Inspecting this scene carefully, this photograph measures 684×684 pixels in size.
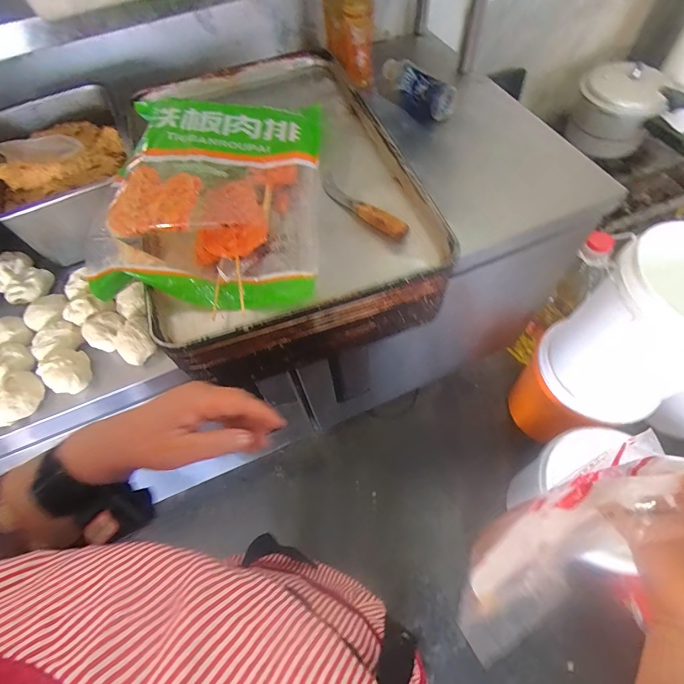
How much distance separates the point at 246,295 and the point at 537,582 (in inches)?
16.78

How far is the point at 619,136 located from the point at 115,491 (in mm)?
1790

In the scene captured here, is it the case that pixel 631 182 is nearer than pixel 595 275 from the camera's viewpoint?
No

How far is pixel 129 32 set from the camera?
26.64 inches

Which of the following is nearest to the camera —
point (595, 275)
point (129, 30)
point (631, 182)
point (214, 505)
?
point (129, 30)

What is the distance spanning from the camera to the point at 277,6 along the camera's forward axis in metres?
0.928

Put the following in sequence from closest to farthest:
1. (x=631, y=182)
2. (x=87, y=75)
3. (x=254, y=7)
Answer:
(x=87, y=75) → (x=254, y=7) → (x=631, y=182)

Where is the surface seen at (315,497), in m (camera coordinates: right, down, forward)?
(-0.090, 0.522, 1.282)

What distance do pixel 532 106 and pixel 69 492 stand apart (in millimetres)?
1884

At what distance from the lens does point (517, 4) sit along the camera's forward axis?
1.267 metres

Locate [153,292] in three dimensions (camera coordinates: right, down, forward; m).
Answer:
(-0.240, -0.063, 0.487)

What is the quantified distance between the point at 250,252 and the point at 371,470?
1.012 m

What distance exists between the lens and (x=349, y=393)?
3.554 feet

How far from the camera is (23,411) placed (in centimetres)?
57.9

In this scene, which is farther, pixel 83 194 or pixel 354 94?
pixel 354 94

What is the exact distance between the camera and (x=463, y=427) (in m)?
1.377

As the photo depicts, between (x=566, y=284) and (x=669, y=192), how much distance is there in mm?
766

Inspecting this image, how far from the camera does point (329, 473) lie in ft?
4.306

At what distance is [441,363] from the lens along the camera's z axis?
1.176 meters

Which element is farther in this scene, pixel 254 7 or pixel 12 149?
pixel 254 7

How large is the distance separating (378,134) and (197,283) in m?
0.401

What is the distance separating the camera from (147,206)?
0.511 metres

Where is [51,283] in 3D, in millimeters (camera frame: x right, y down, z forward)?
(-539, -109, 710)
